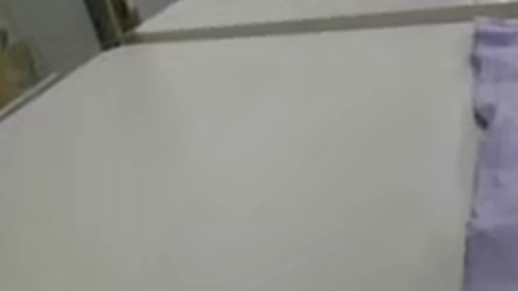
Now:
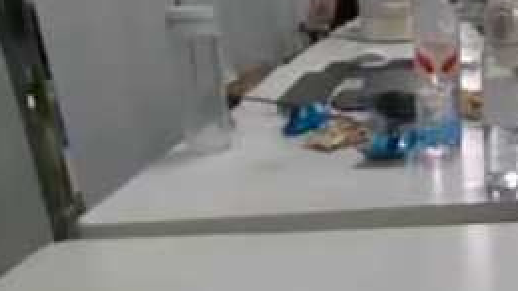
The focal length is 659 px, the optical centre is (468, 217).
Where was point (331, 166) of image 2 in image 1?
out of view
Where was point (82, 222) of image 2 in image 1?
[139, 31]
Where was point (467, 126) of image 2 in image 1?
out of view
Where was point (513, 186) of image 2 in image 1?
out of view
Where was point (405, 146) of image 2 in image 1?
out of view
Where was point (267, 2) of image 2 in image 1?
out of view
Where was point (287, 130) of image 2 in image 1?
out of view
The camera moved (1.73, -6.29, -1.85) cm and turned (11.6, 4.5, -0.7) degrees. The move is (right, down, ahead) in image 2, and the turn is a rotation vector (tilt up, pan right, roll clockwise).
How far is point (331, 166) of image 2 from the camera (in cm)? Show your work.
Same point in image 1: out of view, so can't triangulate
Estimated depth ≈ 85.0 cm
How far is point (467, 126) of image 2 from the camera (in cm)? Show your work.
Same point in image 1: out of view, so can't triangulate
Estimated depth ≈ 102.9 cm
